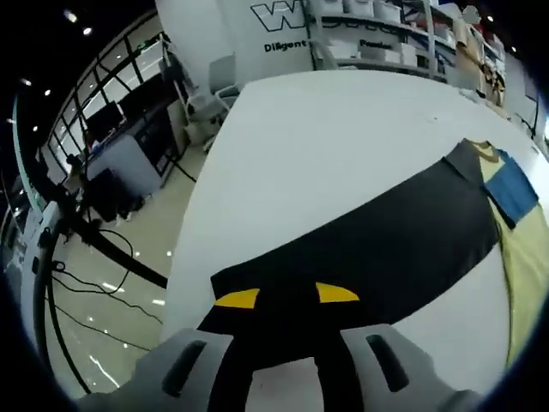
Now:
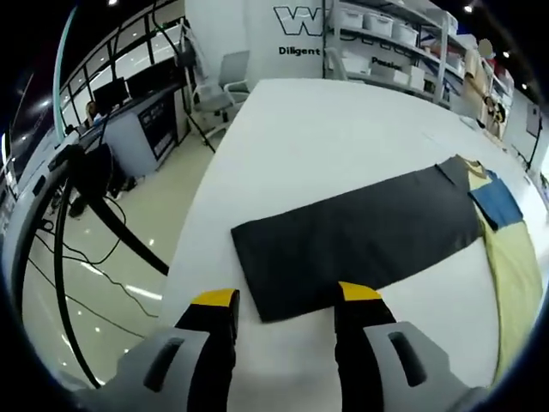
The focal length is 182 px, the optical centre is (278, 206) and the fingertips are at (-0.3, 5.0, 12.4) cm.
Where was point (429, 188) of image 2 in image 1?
[439, 191]
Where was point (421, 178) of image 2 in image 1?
[429, 180]
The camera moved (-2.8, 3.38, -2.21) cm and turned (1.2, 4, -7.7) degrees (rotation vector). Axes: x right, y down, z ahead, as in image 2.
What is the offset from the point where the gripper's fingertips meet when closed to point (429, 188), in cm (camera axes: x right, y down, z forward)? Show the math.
Same point in image 1: (439, 191)
Lens distortion: too large to triangulate
Estimated depth ≈ 18.3 cm
Right of the camera ≈ 20.4 cm
Down from the camera ≈ -2.4 cm
Offset = (right, down, depth) - fingertips = (20.4, -2.4, 18.3) - (-0.3, 5.0, 12.4) = (20.7, -7.4, 5.9) cm
Between the fingers? no
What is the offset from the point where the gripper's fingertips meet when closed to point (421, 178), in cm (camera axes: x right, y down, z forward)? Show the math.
Same point in image 1: (429, 180)
Lens distortion: too large to triangulate
Estimated depth ≈ 19.7 cm
Right of the camera ≈ 20.2 cm
Down from the camera ≈ -3.8 cm
Offset = (right, down, depth) - fingertips = (20.2, -3.8, 19.7) - (-0.3, 5.0, 12.4) = (20.5, -8.8, 7.3) cm
Between the fingers? no
